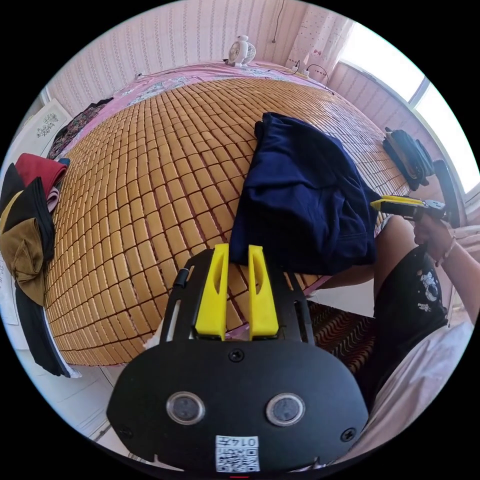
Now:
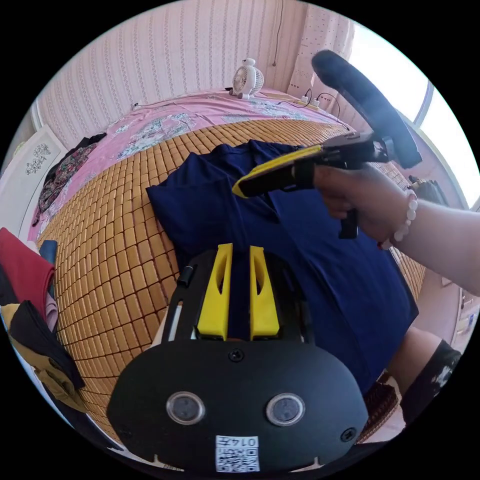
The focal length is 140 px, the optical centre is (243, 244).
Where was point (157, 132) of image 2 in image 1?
[159, 88]
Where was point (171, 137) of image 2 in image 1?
[170, 90]
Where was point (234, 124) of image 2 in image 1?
[220, 81]
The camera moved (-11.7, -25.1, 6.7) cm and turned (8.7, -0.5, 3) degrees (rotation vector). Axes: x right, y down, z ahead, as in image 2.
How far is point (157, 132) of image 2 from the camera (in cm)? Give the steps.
Same point in image 1: (159, 88)
Lens distortion: too large to triangulate
Depth by eye ≈ 41.3 cm
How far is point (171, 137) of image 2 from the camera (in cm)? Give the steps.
Same point in image 1: (170, 90)
Lens distortion: too large to triangulate
Depth by eye ≈ 38.5 cm
